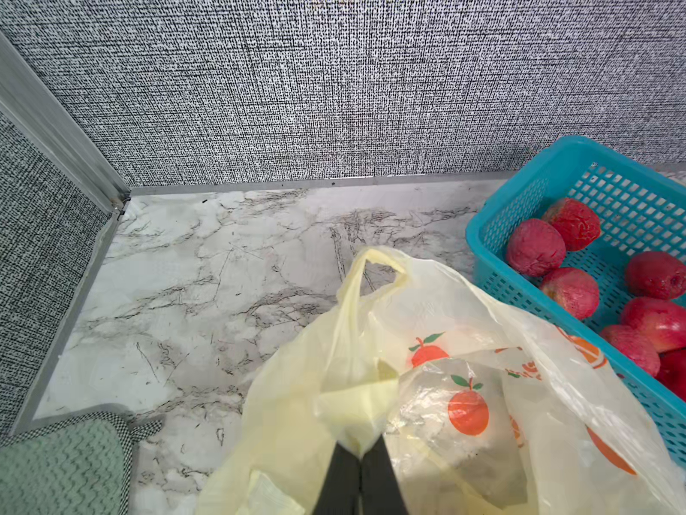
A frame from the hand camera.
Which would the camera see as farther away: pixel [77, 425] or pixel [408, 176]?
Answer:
pixel [408, 176]
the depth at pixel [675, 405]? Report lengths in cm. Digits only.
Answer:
21
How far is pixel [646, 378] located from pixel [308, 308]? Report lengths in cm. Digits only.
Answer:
33
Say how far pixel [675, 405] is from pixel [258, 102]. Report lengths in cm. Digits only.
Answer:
54
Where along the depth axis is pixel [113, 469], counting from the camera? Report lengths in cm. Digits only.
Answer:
28
